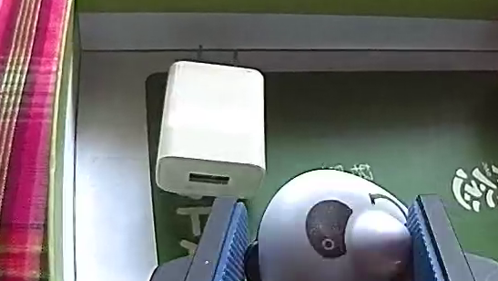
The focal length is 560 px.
the round grey panda-face toy @ (331, 231) to the white charger @ (210, 145) dist = 6.1 centimetres
width of the white charger = 3.2 centimetres
the round grey panda-face toy depth estimate = 11.5 centimetres
lens-to-white charger distance = 16.4 centimetres
